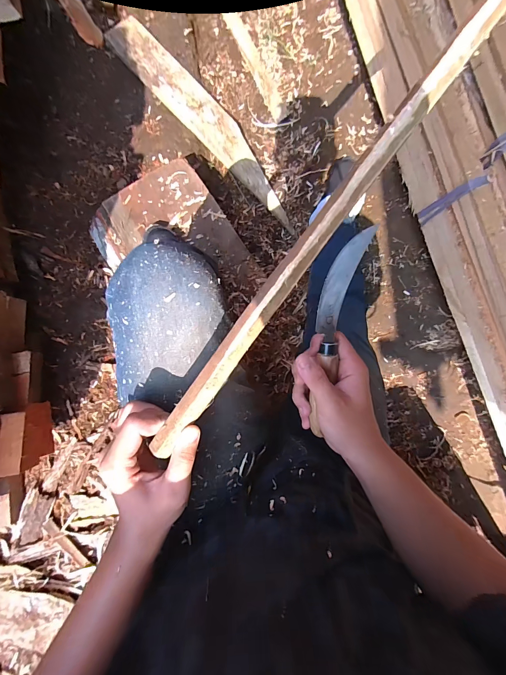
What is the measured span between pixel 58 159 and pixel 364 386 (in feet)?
3.380

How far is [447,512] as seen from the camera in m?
0.302

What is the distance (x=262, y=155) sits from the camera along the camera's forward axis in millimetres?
985

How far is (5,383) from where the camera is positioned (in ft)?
2.153

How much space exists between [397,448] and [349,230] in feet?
2.005

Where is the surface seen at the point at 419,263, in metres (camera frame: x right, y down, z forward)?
(0.456, -0.203, 0.844)

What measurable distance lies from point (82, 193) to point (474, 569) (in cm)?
109.8

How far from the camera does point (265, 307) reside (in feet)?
0.848

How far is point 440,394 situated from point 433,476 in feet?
0.734

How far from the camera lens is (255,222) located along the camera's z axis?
3.172ft

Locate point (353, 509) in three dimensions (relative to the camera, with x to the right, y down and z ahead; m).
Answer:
(0.121, 0.207, 0.370)

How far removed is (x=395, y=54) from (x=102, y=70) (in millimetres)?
792

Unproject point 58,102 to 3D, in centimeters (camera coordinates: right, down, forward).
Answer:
(-55.1, -66.4, 87.1)

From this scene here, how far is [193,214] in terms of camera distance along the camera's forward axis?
2.541 feet

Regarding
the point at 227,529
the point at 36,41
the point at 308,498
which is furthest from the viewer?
the point at 36,41

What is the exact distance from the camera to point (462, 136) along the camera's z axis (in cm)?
62.9

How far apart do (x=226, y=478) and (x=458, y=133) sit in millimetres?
788

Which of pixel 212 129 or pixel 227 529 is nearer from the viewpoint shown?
pixel 227 529

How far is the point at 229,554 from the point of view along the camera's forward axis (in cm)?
28.1

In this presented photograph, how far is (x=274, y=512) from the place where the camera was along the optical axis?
13.23 inches

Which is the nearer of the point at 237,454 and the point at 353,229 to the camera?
the point at 237,454

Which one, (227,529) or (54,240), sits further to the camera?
(54,240)

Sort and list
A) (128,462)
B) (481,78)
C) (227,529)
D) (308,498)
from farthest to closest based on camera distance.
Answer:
1. (481,78)
2. (308,498)
3. (227,529)
4. (128,462)
